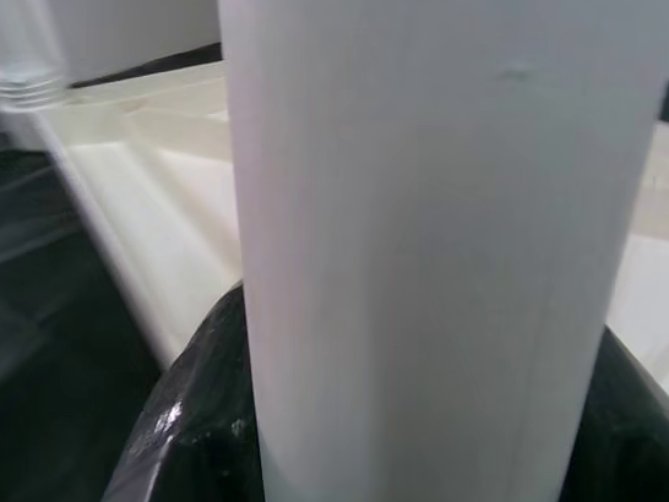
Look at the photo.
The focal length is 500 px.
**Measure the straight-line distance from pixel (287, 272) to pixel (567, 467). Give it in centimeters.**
4.1 cm

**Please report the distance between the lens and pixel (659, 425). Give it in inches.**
2.2 in

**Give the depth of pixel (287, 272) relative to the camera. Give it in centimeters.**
5.4 cm

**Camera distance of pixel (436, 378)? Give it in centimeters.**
5.3 cm

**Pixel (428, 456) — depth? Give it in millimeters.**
56 mm

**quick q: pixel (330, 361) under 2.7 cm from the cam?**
no

